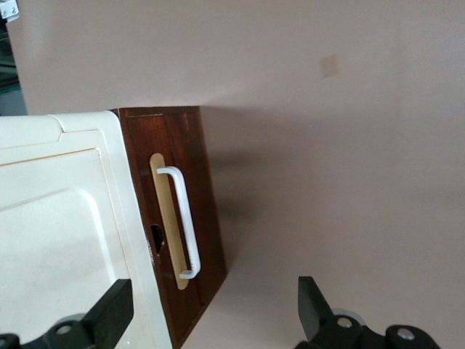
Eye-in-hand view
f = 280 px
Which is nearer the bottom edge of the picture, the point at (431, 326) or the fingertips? The point at (431, 326).
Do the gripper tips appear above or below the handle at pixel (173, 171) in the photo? Below.
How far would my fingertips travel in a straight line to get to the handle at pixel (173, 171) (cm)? 23.7cm.
